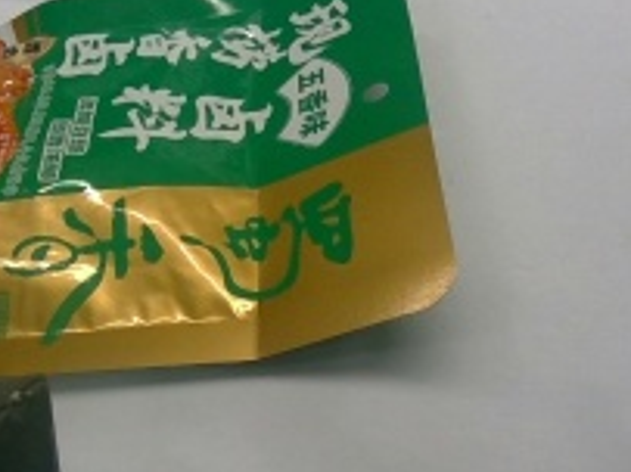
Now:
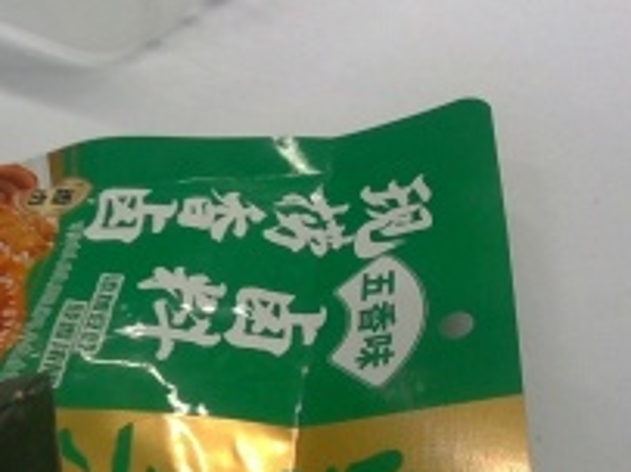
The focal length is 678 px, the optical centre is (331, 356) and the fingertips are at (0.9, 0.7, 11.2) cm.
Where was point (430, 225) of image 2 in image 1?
[349, 30]
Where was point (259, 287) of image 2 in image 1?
[214, 95]
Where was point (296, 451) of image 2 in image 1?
[259, 203]
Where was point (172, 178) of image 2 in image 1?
[126, 23]
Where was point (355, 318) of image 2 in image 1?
[295, 105]
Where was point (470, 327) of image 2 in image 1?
[386, 91]
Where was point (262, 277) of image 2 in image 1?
[215, 88]
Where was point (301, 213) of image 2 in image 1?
[241, 39]
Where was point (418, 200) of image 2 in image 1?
[337, 14]
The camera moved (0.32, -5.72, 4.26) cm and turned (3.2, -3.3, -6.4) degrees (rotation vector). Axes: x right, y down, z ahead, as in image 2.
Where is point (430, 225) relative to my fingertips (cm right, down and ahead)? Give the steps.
Same point in image 1: (349, 30)
Lens distortion: small
Without the rotation = (349, 30) rotated by (-3.2, 3.3, 6.4) degrees = (421, 80)
Shift in y = 80 − 225 = -145 px
Pixels from centre = 80 − 356 = -276 px
Depth = (focal length × move down − pixels from centre × move ahead) ÷ shift = (678 × (-5.72) − (-276) × 4.26) ÷ (-145) = (-3878.16 − (-1175.76)) ÷ (-145) = -2702.4 ÷ (-145) = 18.6 cm
Right of the camera = (x − centre x) × depth ÷ focal length = (430 − 331) × 18.6 ÷ 678 = 2.7 cm
Down from the camera = (y − centre y) × depth ÷ focal length = (225 − 356) × 18.6 ÷ 678 = -3.6 cm
From the fingertips = (right, down, depth) − fingertips = (2.7, -3.6, 18.6) − (0.9, 0.7, 11.2) = (1.8, -4.3, 7.4) cm
If I closed now, would that point be between the fingertips? no
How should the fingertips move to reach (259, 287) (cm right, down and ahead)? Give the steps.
Same point in image 1: (214, 95)
Lens distortion: small
Without the rotation = (214, 95) rotated by (-3.2, 3.3, 6.4) degrees = (283, 130)
Shift in y = 130 − 287 = -157 px
Pixels from centre = 130 − 356 = -226 px
Depth = (focal length × move down − pixels from centre × move ahead) ÷ shift = (678 × (-5.72) − (-226) × 4.26) ÷ (-157) = (-3878.16 − (-962.76)) ÷ (-157) = -2915.4 ÷ (-157) = 18.6 cm
Right of the camera = (x − centre x) × depth ÷ focal length = (259 − 331) × 18.6 ÷ 678 = -2.0 cm
Down from the camera = (y − centre y) × depth ÷ focal length = (287 − 356) × 18.6 ÷ 678 = -1.9 cm
From the fingertips = (right, down, depth) − fingertips = (-2.0, -1.9, 18.6) − (0.9, 0.7, 11.2) = (-2.9, -2.6, 7.4) cm
If I closed now, would that point be between the fingertips? no
